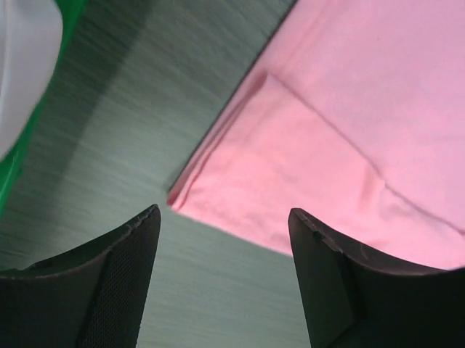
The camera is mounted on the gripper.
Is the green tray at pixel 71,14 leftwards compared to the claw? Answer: yes
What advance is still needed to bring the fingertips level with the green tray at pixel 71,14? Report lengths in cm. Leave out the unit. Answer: 7
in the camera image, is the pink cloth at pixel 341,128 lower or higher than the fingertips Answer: higher
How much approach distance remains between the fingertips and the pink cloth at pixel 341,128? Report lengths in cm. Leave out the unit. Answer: 10
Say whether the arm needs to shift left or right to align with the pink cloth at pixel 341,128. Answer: right
